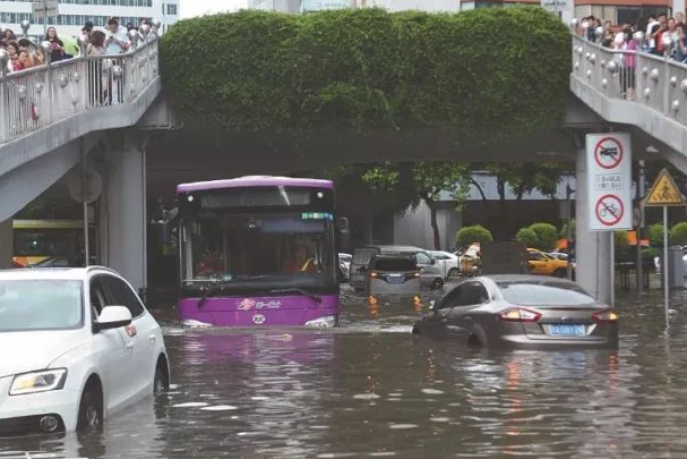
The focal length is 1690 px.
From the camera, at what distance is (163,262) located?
196 feet

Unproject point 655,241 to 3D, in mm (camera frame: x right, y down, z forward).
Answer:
(13992, 557, 75703)

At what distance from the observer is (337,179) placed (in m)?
79.9

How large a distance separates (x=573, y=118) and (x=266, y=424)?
26.7 metres

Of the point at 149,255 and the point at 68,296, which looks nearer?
the point at 68,296

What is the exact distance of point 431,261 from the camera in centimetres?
6170

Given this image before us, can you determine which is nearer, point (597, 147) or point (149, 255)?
point (597, 147)

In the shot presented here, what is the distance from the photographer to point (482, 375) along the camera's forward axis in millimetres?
20062

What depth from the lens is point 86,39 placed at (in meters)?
33.3

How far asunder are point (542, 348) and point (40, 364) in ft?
35.9

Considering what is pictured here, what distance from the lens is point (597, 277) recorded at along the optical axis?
41.0 meters

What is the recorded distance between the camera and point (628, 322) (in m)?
34.0

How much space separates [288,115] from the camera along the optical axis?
39.7 m

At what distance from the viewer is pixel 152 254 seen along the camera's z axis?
60.0 m

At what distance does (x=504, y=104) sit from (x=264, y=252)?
1251 cm

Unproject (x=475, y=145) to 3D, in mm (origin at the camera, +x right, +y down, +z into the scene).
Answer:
(3436, -2172, 43937)

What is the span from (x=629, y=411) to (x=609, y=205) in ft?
51.7

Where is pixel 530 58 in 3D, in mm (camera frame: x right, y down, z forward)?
(4400, -4025, 39950)

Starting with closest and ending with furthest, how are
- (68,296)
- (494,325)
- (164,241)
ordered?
(68,296) → (494,325) → (164,241)

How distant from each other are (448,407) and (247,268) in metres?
13.2

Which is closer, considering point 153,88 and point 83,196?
point 83,196

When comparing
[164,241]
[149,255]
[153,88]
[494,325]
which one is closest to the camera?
[494,325]

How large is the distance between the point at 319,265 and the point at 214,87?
10750 mm
